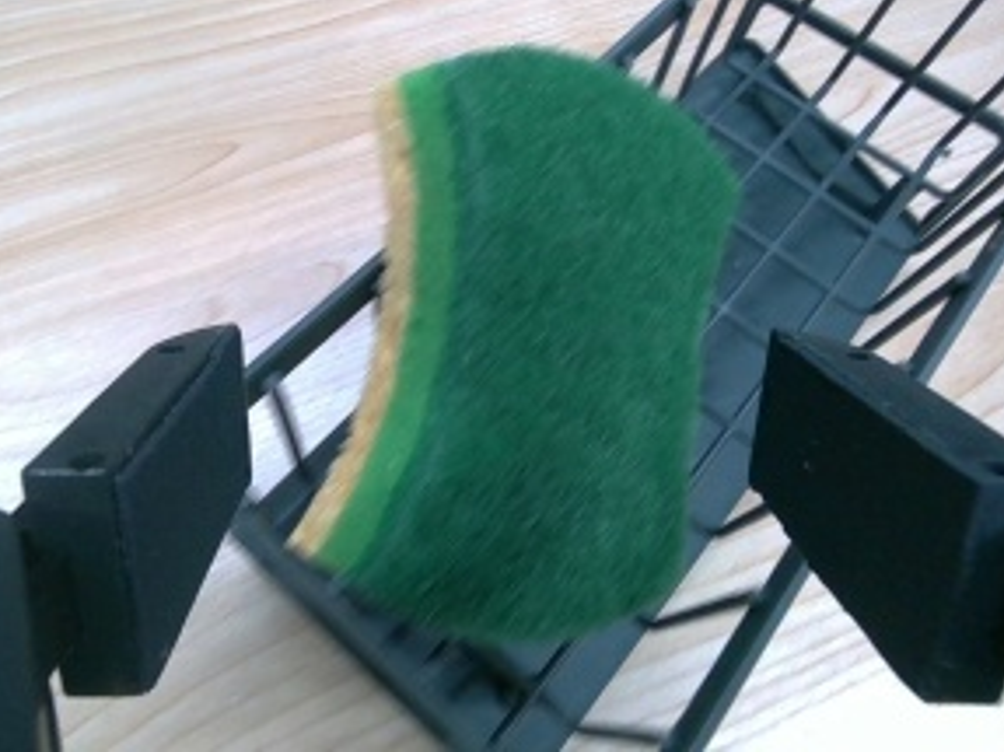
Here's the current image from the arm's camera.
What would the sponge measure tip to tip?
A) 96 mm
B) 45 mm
A
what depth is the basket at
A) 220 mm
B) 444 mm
A
